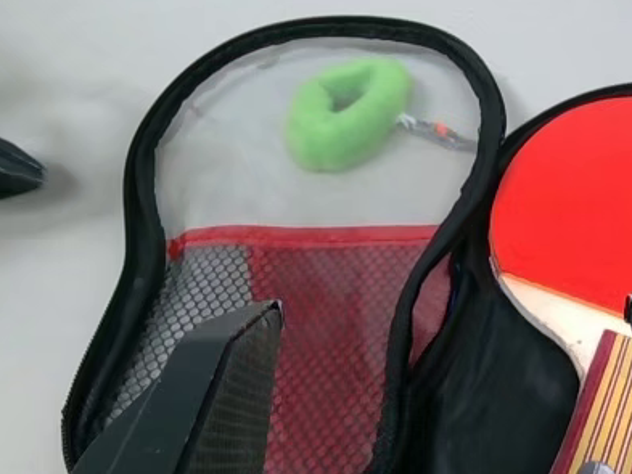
(1) I'd like to know the distance between the spot at pixel [110, 245] and the spot at pixel [233, 245]. Give it in millimeters. Use a full sentence.
Solution: Taking depth into account, the spot at pixel [110, 245] and the spot at pixel [233, 245] are 66 mm apart.
(2) depth from camera for the spot at pixel [367, 420]
Give it in millimeters. Use a full sentence.
Solution: Judging by eye, the spot at pixel [367, 420] is 205 mm from the camera.
(3) I want to know how far the spot at pixel [407, 335] is from the camera. Give it in millimeters. Use a full sentence.
Solution: Looking through the camera, the spot at pixel [407, 335] is about 222 mm away.
